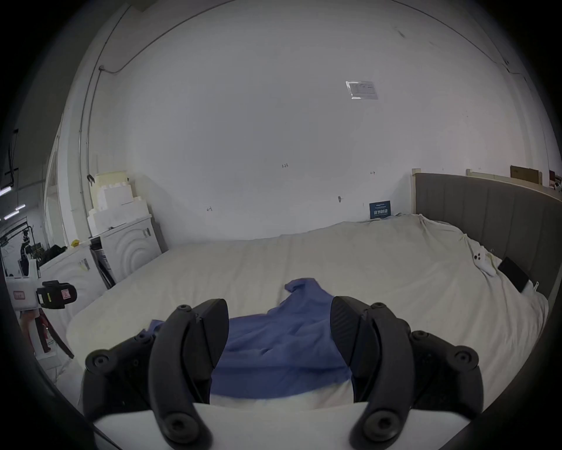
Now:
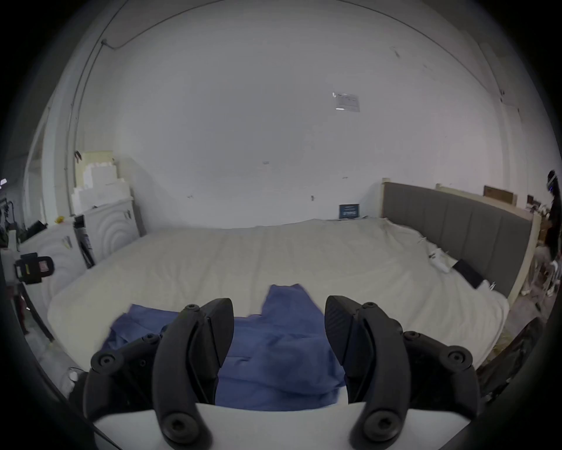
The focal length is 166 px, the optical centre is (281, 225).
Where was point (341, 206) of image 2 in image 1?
[371, 205]
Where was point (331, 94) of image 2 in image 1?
[345, 84]
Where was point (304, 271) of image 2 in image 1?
[337, 288]
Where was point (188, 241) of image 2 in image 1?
[208, 256]
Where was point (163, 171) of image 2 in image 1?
[179, 185]
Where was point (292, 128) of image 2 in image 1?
[308, 125]
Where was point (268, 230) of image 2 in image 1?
[294, 238]
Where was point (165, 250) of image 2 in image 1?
[184, 267]
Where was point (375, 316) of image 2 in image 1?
on the gripper
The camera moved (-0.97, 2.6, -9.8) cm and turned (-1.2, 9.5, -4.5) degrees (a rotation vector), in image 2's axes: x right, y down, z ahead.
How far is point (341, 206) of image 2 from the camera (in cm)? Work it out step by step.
Same point in image 1: (371, 205)
Lens distortion: too large to triangulate
Depth ≈ 128.3 cm
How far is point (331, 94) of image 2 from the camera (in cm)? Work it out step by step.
Same point in image 1: (345, 84)
Lens distortion: too large to triangulate
Depth ≈ 102.0 cm
